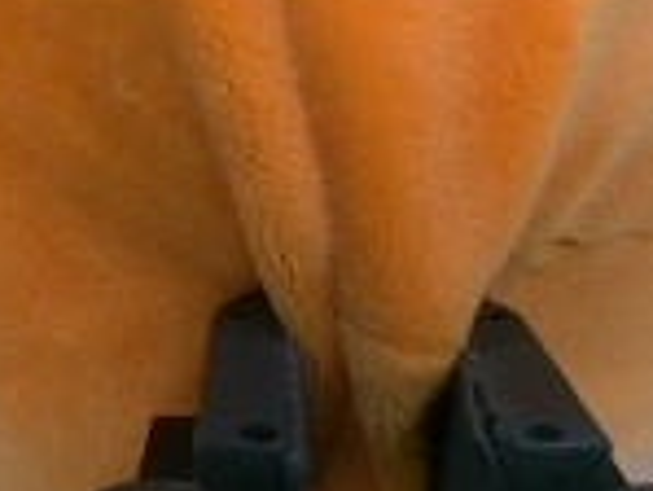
Operator: how far between pixel 405,309 and pixel 506,366
I need it in m.
Robot: Approximately 0.010 meters
Operator: I'd like to know the distance between pixel 225,103 and pixel 646,124. I need it in m.
Robot: Approximately 0.039 meters
Operator: depth of pixel 646,124
I need it in m.
Robot: Approximately 0.090 meters
Operator: Could you tell me how far apart pixel 81,480 and pixel 15,98 really are? I need it in m.
Robot: Approximately 0.045 meters
Operator: Would you say pixel 81,480 or pixel 405,309 is farther from the camera?
Robot: Pixel 81,480
Operator: Tell me whether pixel 624,269 is closer to the camera than pixel 225,103. (Y/N)
Robot: N
Operator: Pixel 506,366: less than 0.18 meters from camera? (Y/N)
Robot: Y
